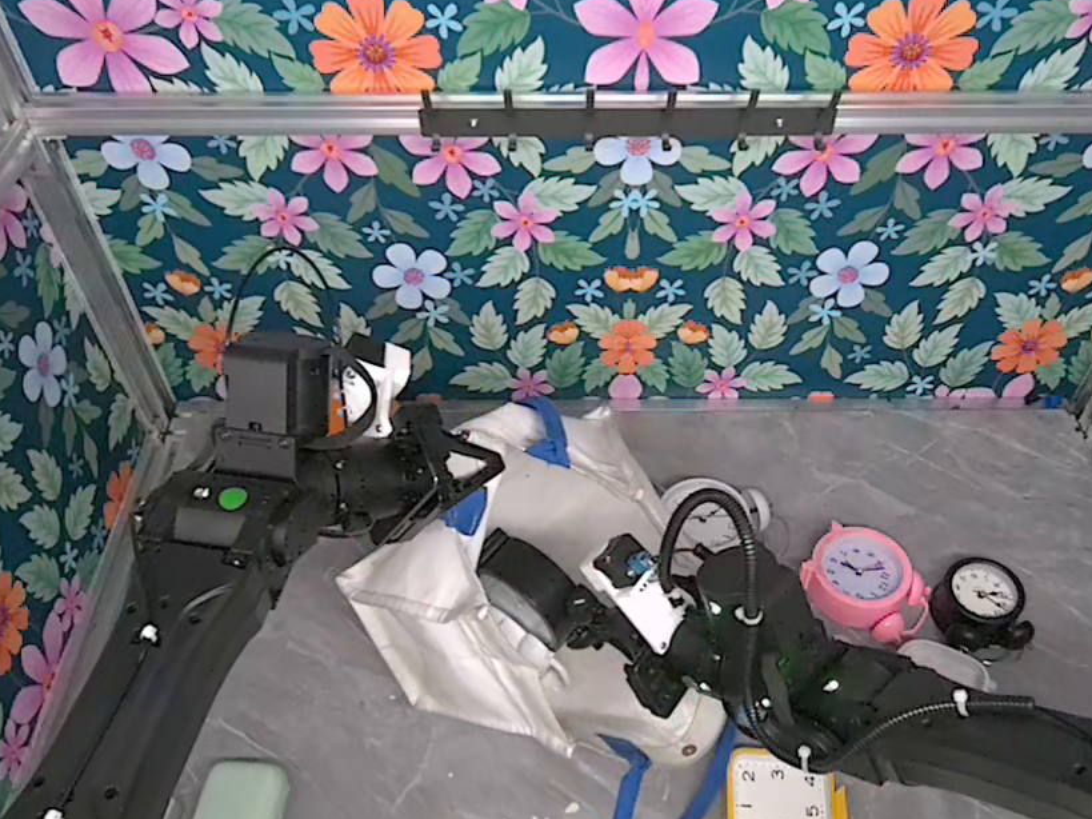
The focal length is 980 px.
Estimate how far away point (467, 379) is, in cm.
123.7
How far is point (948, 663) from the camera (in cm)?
97.2
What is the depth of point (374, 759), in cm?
94.8
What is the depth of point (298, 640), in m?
1.027
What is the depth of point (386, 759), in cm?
94.8
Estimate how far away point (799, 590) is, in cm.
65.7
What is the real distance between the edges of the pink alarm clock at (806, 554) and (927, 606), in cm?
14.0
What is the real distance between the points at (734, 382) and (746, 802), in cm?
56.1
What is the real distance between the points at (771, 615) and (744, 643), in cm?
2.7
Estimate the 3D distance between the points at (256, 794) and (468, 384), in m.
0.573
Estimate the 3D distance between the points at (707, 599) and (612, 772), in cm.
33.2
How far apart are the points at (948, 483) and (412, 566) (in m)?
0.678
